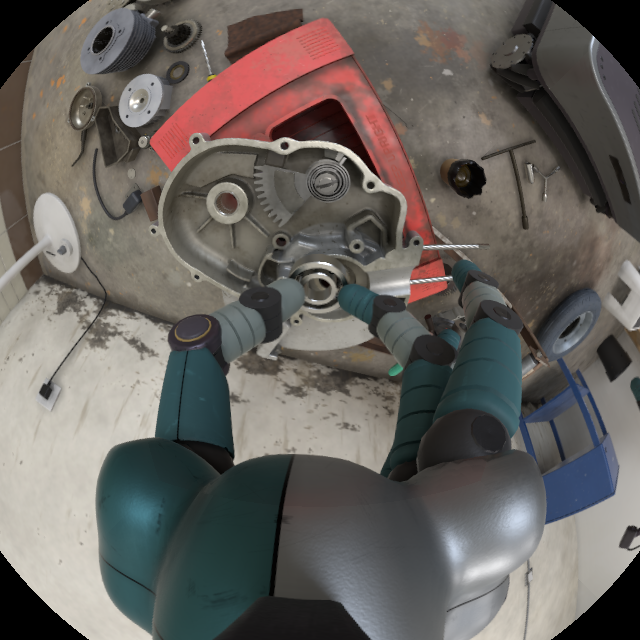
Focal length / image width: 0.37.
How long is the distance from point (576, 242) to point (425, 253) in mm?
717

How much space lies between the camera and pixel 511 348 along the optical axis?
0.251 ft

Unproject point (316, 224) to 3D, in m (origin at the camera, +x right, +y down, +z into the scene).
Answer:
(-0.004, -0.108, 0.254)

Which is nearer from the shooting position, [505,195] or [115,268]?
[505,195]

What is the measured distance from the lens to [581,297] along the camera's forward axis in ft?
1.66

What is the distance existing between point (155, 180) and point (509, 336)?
25.40 inches

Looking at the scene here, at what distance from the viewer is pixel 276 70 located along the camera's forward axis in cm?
15.2

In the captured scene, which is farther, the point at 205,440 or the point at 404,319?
the point at 404,319

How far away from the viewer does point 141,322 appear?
25.75 inches

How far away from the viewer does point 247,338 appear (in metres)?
0.15

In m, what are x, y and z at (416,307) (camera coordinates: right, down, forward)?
(0.279, -0.036, 0.650)

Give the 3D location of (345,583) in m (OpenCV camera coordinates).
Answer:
(0.003, 0.035, 0.018)

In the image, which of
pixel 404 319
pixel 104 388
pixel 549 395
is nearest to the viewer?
pixel 404 319

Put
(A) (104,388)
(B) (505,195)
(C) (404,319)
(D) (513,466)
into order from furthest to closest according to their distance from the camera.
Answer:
(A) (104,388) > (B) (505,195) > (C) (404,319) > (D) (513,466)

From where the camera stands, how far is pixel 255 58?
0.14 m

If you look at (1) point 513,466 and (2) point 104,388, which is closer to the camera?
(1) point 513,466

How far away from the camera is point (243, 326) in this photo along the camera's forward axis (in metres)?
0.14

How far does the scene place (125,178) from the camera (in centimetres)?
36.8

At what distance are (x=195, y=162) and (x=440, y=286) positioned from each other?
38.5 centimetres

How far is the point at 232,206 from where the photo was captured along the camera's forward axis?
24.7 cm

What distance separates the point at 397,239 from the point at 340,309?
126 mm

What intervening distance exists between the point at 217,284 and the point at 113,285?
671mm

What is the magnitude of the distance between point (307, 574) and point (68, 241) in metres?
0.95
